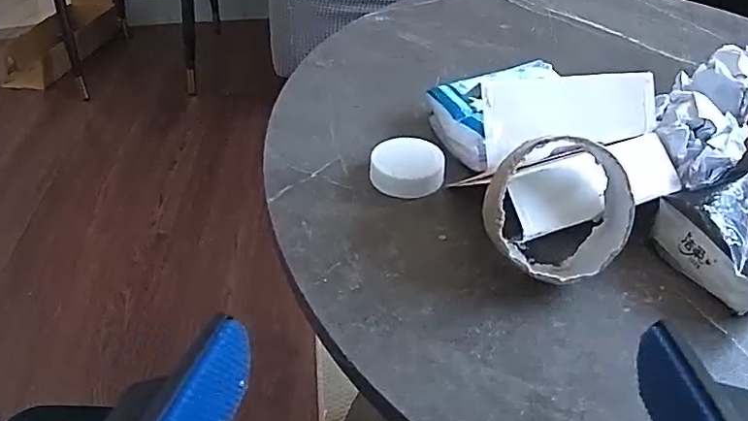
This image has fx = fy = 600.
Shifting the white round lid which way, right or left in the camera view, would widen the horizontal gap between it and the black tissue pack?
left
If a loop walks image rows from top to bottom, which of the white round lid or the black tissue pack does it hit last?
the black tissue pack
Which way does the black tissue pack travel if it's shoved outward, away from the photo's middle, left or right?
right
